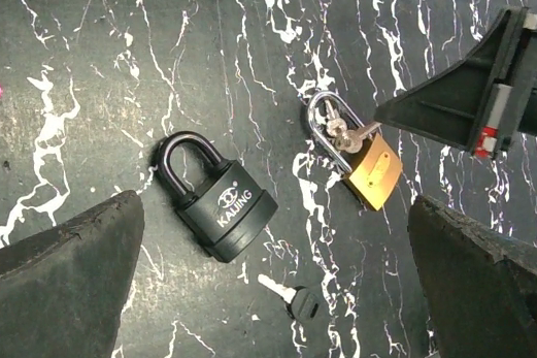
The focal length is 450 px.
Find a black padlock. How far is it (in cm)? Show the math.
Pixel: (219, 206)
Endpoints: (159, 143), (253, 237)
Apparent span = sqrt((253 - 159)^2 + (237 - 143)^2) = 133 px
Physical span: about 8.9 cm
Depth = focal length * physical span / apparent span = 450 * 8.9 / 133 = 30.1 cm
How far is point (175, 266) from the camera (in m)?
0.302
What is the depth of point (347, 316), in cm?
38.5
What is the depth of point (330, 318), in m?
0.374
